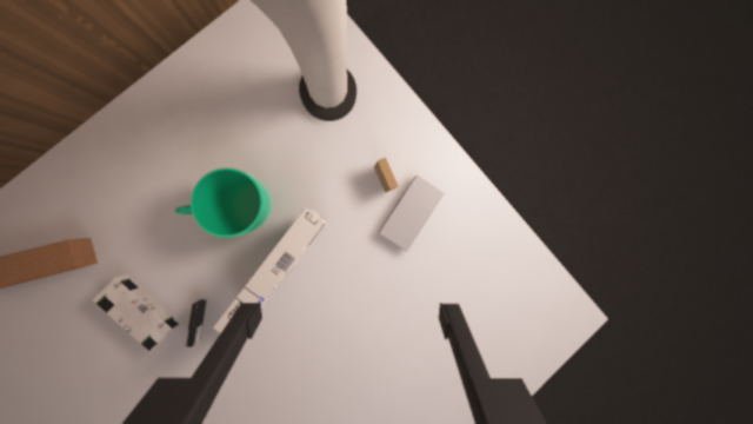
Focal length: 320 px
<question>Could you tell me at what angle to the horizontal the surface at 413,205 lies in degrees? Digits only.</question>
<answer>0</answer>
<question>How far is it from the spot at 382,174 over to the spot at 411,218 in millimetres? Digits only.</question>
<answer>87</answer>
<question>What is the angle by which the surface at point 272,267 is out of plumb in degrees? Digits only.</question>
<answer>90</answer>
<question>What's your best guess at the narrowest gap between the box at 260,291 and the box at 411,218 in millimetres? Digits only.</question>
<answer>80</answer>
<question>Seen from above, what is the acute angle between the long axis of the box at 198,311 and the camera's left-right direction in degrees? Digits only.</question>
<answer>81</answer>
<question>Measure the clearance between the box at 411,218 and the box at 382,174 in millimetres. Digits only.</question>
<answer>17</answer>
